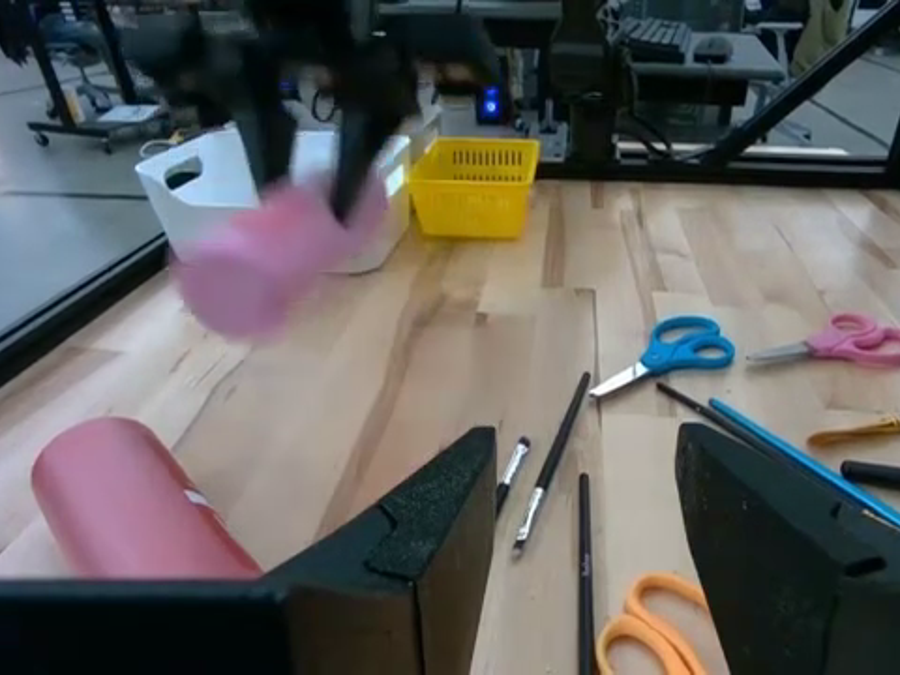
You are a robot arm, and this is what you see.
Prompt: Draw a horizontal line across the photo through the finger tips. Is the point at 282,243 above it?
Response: yep

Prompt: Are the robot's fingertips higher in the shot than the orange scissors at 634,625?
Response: yep

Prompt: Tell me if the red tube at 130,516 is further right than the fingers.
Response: nope

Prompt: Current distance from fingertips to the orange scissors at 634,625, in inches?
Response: 6.1 inches

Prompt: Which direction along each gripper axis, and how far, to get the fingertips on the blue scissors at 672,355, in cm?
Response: 7.8 centimeters right; 8.5 centimeters down; 26.9 centimeters forward

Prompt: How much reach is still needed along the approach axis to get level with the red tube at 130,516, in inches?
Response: 3.3 inches

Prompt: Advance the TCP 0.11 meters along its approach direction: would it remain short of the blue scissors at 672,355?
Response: yep

